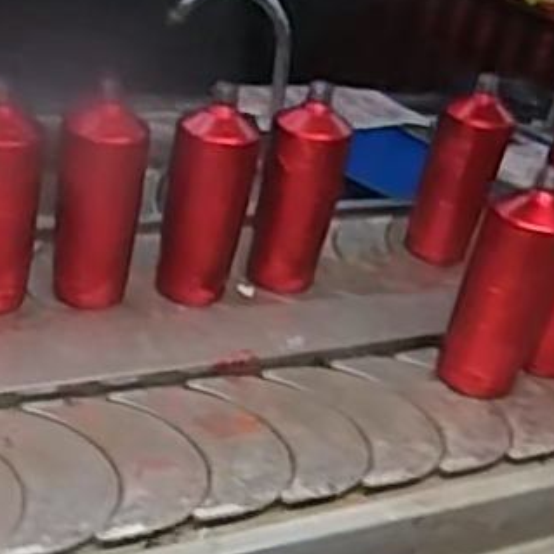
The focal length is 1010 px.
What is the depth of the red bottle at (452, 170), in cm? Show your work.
Edges: (494, 74), (423, 261)
Real span ≈ 22.9 cm
Apparent span = √((494 − 423)² + (261 − 74)²) = 200 px
Depth = focal length × real span ÷ apparent span = 1010 × 22.9 ÷ 200 = 115.6 cm
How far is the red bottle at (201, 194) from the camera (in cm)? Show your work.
Edges: (229, 84), (184, 305)
Real span ≈ 22.5 cm
Apparent span = √((229 − 184)² + (305 − 84)²) = 226 px
Depth = focal length × real span ÷ apparent span = 1010 × 22.5 ÷ 226 = 100.6 cm
